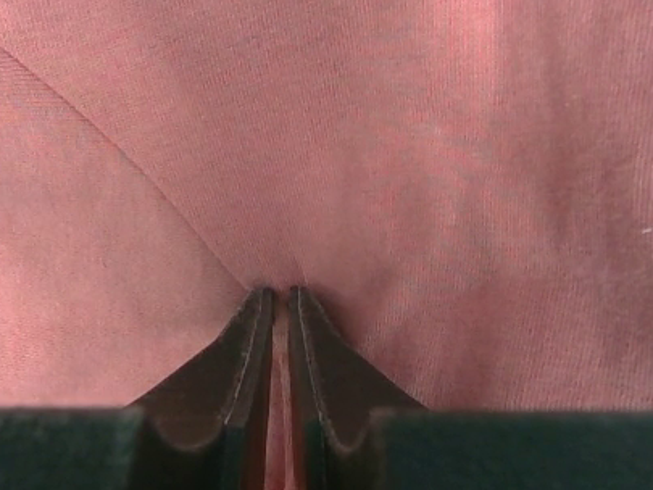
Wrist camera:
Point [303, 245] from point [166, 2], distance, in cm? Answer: Around 5.6 centimeters.
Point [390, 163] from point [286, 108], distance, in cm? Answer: Around 2.4 centimeters.
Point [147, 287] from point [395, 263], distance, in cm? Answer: Around 5.3 centimeters.
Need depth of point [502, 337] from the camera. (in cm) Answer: Point [502, 337] sits about 13.3 centimeters away.
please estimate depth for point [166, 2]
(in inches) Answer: Point [166, 2] sits about 4.6 inches away.
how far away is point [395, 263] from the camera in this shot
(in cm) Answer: About 13.4 centimeters from the camera.
